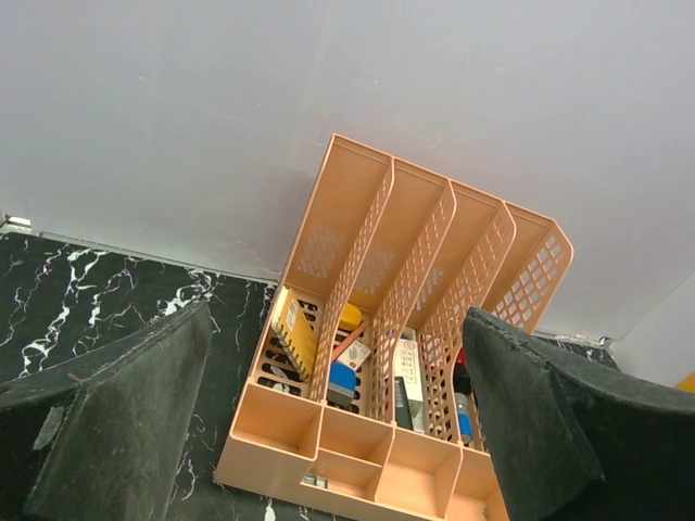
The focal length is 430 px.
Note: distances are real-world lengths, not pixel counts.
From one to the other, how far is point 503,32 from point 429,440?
19.88 inches

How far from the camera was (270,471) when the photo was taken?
408mm

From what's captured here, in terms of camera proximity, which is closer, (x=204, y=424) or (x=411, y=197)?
(x=204, y=424)

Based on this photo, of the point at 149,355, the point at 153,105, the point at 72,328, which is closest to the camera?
the point at 149,355

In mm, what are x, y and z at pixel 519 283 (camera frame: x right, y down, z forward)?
(256, 29, 604)

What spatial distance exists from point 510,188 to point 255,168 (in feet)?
1.315

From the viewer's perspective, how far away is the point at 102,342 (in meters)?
0.507

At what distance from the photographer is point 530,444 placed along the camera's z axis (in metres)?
0.095

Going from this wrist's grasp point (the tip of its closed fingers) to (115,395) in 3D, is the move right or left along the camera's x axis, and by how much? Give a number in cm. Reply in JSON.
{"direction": "left", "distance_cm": 4.4}

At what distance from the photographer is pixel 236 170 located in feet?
1.996

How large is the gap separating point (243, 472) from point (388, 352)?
0.233 meters

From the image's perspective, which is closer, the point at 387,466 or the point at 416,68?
the point at 387,466

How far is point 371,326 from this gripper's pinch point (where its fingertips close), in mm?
534

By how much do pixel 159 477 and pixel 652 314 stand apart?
3.435 feet

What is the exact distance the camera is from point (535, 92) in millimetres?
589

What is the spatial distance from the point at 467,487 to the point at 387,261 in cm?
31.3

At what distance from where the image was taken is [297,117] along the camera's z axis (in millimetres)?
575

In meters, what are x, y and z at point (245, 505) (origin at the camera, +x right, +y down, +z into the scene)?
(-0.094, 0.243, 0.423)

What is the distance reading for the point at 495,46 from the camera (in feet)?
1.796

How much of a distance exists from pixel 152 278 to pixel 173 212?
103 mm

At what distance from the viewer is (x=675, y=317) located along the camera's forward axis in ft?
2.732

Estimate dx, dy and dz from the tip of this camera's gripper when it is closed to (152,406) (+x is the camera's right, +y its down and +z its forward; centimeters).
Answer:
(-4.4, 1.6, -4.5)

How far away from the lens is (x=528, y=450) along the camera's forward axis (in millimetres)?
96

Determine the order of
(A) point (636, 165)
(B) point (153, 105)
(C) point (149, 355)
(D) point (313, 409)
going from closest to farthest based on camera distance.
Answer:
1. (C) point (149, 355)
2. (D) point (313, 409)
3. (B) point (153, 105)
4. (A) point (636, 165)

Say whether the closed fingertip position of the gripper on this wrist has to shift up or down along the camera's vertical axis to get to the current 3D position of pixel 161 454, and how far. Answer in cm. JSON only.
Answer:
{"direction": "down", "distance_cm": 3.0}

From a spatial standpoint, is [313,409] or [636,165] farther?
[636,165]

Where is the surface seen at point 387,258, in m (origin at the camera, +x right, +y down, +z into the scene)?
(0.070, -0.007, 0.635)
